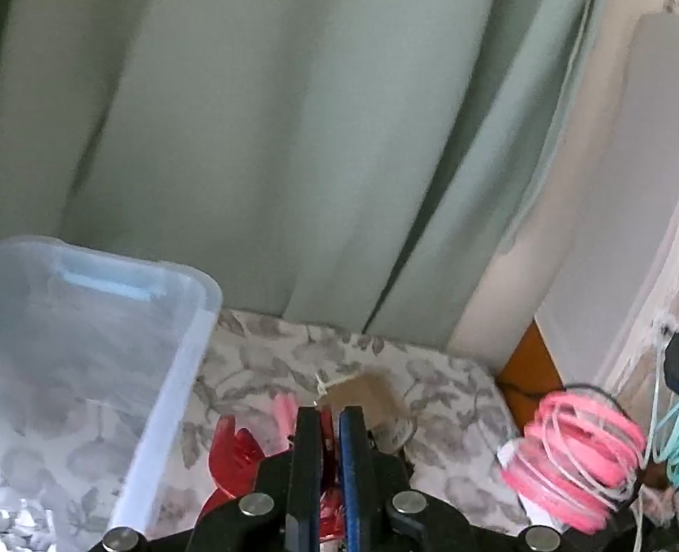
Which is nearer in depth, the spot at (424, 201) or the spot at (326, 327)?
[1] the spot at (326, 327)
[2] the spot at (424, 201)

2

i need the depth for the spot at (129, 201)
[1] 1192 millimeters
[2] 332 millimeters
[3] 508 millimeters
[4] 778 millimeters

3

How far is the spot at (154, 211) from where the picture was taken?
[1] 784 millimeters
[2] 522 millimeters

2

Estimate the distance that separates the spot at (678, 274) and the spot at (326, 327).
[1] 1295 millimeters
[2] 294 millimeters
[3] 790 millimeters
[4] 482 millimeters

4

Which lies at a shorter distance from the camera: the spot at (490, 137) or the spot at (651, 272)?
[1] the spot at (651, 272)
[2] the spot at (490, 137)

1

